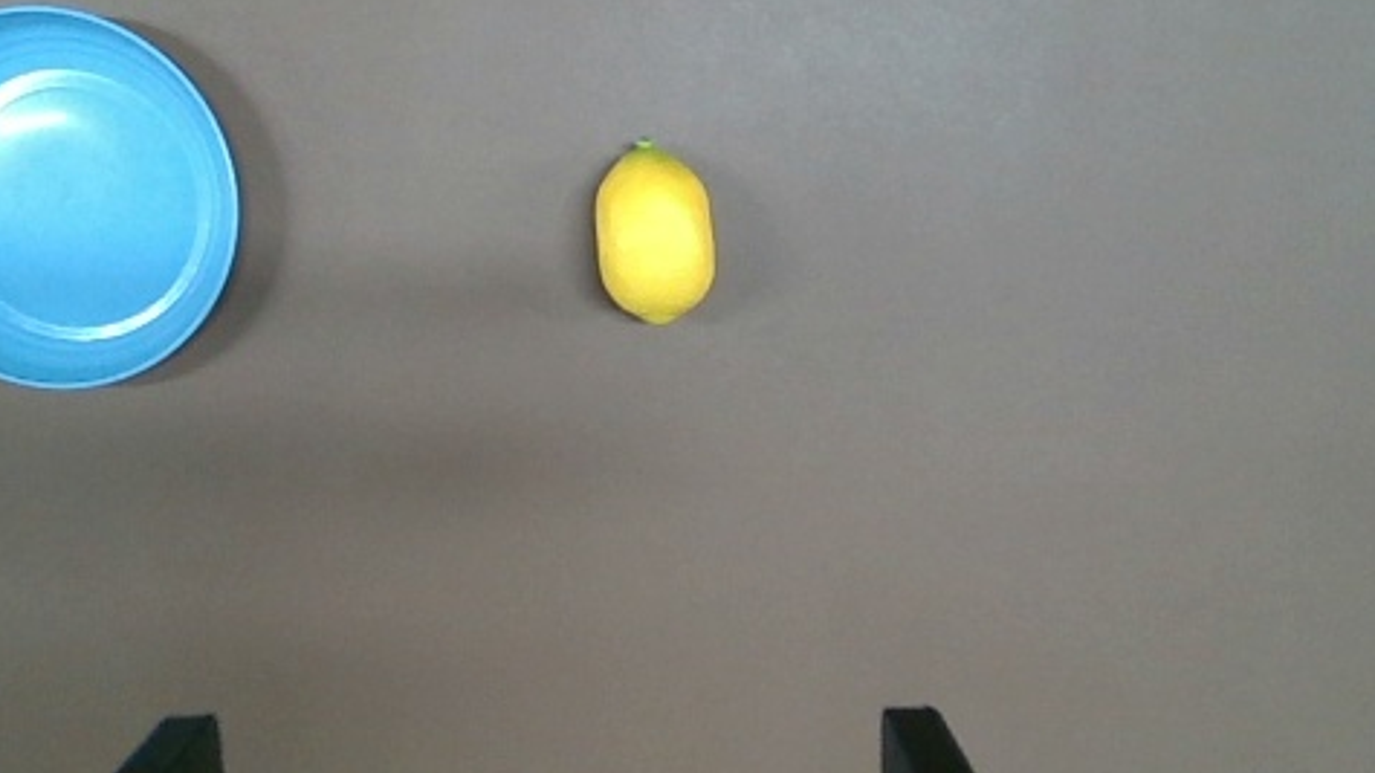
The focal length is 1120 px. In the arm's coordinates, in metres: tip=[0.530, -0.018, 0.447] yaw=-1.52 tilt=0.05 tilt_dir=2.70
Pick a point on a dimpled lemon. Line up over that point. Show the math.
Dimpled lemon: pixel (652, 198)
Where the gripper would land: (617, 311)
Gap right in the image ≈ 0.018 m
Gap up in the image ≈ 0.056 m
Image right, in the arm's axes = (cos(yaw), sin(yaw)) = (cos(-1.52), sin(-1.52)) = (0.051, -0.999)
Image up, in the arm's axes = (-sin(yaw), cos(yaw)) = (0.999, 0.051)
Move = gap right · image right + gap up · image up = 0.018 · (0.051, -0.999) + 0.056 · (0.999, 0.051) = (0.057, -0.015) m
New position = tip + move = (0.530, -0.018) + (0.057, -0.015) = (0.587, -0.033) m
Distance to move = √(0.057² + (-0.015)²) = 0.059 m
Lined up already (within 0.02 m)? 0.059 ≥ 0.02, so no
